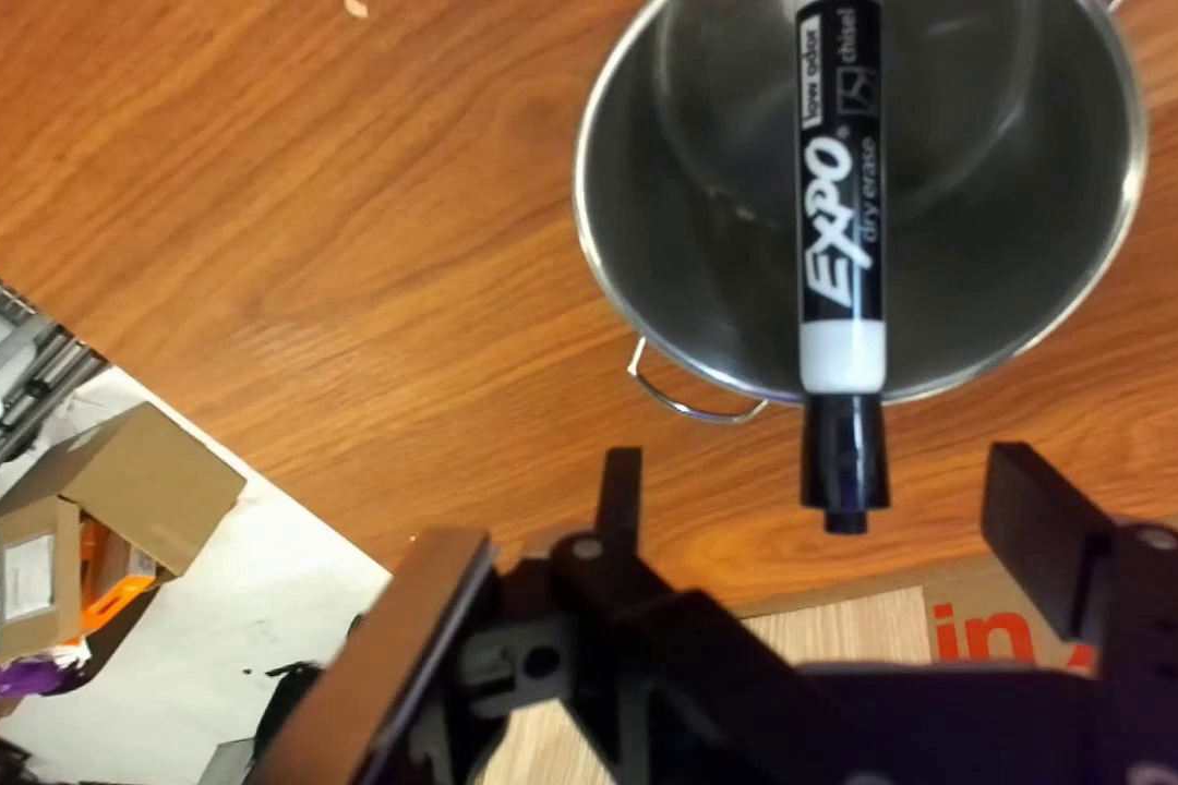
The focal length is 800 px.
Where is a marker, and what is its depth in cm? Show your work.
Position in the image: (837, 475)
Opposite edges: (800, 267), (883, 266)
Size in the image = sqrt((883 - 800)^2 + (267 - 266)^2) = 83 px
Real size ≈ 1.6 cm
Depth = focal length * real size / size in the image = 800 * 1.6 / 83 = 15.4 cm
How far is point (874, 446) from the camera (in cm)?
15.4
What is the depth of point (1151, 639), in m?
0.093
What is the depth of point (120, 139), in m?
0.242
